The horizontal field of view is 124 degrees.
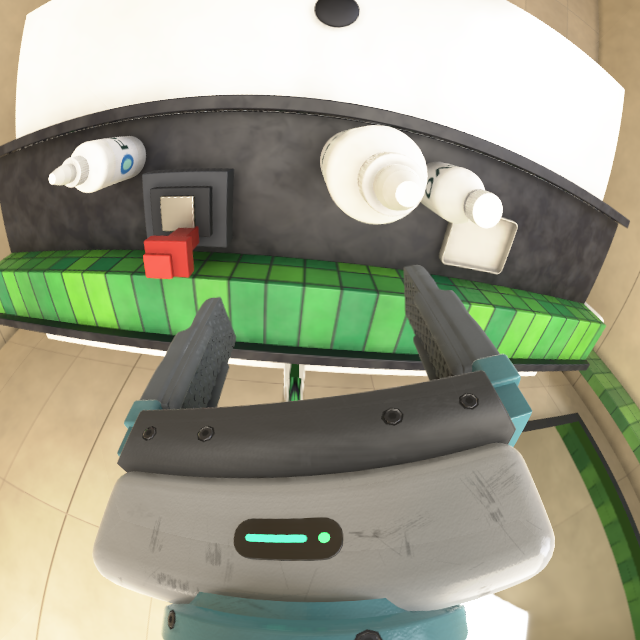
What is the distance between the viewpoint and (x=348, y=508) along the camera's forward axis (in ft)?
0.143

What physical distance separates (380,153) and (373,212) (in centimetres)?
5.5

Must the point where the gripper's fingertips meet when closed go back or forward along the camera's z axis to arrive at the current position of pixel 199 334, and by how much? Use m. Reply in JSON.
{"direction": "back", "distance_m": 0.032}

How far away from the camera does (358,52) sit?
0.321m

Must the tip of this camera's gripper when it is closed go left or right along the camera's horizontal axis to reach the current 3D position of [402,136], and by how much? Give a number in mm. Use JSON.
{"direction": "right", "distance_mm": 71}

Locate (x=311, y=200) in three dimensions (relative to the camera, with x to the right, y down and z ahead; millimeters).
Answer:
(-12, -172, 401)

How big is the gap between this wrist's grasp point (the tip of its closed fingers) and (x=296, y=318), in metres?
0.258

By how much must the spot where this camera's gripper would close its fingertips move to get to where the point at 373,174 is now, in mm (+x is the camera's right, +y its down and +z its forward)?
(40, -92, 31)

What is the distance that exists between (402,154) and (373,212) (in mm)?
58

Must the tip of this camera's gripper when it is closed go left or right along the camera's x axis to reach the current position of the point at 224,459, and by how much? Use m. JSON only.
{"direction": "left", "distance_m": 0.018}

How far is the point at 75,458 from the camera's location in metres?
0.596

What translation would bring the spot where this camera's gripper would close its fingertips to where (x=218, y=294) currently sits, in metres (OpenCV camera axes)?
(-0.134, -0.026, 0.229)

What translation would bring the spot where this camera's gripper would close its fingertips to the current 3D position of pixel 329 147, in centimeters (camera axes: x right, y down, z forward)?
(1.2, -16.1, 10.2)

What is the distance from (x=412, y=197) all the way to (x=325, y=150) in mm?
172

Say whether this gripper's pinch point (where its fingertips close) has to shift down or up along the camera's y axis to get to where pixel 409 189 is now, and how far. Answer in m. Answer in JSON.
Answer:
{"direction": "up", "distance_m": 0.071}

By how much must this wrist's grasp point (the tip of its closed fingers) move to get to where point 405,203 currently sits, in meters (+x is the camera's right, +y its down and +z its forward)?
(0.056, -0.063, 0.013)

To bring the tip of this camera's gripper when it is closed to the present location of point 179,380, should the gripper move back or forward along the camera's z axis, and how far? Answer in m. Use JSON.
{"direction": "back", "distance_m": 0.056}

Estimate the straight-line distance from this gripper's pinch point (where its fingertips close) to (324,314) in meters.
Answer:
0.254

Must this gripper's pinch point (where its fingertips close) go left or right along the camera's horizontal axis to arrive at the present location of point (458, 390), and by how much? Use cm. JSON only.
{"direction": "right", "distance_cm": 3.5}

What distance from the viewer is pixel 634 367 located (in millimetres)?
768
